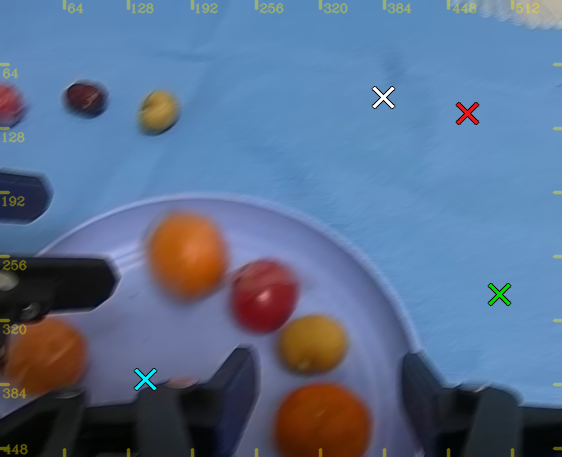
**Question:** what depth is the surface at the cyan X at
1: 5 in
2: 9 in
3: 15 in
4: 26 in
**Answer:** 2

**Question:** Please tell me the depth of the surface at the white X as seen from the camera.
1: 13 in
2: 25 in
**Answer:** 1

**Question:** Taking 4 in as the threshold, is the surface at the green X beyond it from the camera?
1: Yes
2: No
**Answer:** 1

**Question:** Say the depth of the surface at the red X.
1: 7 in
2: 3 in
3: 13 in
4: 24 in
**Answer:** 3

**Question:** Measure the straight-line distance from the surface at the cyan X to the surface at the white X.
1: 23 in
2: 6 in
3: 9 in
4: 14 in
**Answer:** 3

